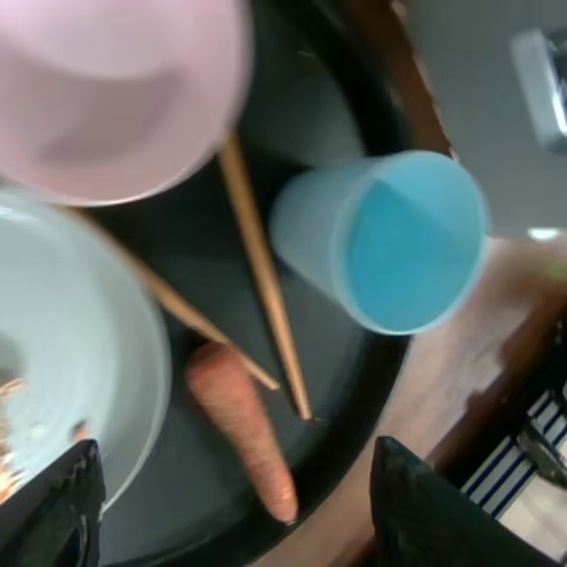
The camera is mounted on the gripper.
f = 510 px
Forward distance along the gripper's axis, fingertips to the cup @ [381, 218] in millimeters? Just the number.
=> 178
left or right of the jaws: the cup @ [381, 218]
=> right
